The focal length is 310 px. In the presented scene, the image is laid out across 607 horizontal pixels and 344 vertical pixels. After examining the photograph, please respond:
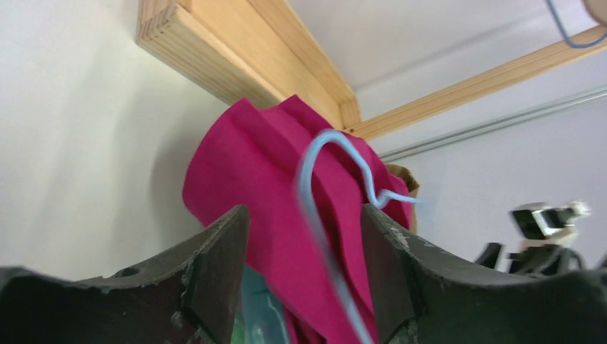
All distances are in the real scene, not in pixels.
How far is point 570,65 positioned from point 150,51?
96.7 centimetres

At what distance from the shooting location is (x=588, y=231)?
2.362ft

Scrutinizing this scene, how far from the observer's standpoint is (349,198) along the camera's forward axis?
27.1cm

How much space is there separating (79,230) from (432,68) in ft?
2.558

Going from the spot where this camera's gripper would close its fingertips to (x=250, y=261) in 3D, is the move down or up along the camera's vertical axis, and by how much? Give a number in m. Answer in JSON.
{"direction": "down", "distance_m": 0.035}

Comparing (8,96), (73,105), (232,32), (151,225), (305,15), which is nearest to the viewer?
(8,96)

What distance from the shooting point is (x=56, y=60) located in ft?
0.676

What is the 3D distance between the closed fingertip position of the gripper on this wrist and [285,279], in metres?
0.068

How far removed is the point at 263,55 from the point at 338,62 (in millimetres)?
288

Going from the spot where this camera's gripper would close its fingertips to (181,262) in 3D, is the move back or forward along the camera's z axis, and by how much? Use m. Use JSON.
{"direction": "back", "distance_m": 0.069}

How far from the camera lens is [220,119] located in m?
0.220

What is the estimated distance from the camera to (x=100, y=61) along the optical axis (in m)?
0.235

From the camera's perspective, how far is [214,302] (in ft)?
0.303

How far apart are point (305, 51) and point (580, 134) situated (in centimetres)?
77.2

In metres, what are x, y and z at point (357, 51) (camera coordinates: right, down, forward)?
(0.112, -0.276, 0.699)

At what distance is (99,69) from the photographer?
0.232 metres

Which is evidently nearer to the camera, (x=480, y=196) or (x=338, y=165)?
(x=338, y=165)

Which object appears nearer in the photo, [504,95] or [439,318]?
[439,318]

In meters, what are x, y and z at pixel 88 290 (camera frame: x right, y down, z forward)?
(-0.029, 0.016, 0.040)

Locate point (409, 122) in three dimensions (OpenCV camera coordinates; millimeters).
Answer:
(229, -113, 700)

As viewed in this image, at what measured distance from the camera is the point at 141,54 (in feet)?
0.898

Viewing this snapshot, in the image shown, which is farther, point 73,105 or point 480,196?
point 480,196

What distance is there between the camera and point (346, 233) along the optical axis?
251 mm

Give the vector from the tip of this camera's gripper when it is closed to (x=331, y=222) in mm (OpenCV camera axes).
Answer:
(21, 21, 97)

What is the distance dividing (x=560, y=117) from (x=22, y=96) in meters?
1.112

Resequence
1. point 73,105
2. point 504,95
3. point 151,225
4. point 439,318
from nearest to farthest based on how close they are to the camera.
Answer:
1. point 439,318
2. point 73,105
3. point 151,225
4. point 504,95

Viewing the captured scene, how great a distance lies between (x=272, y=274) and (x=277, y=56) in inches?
17.24
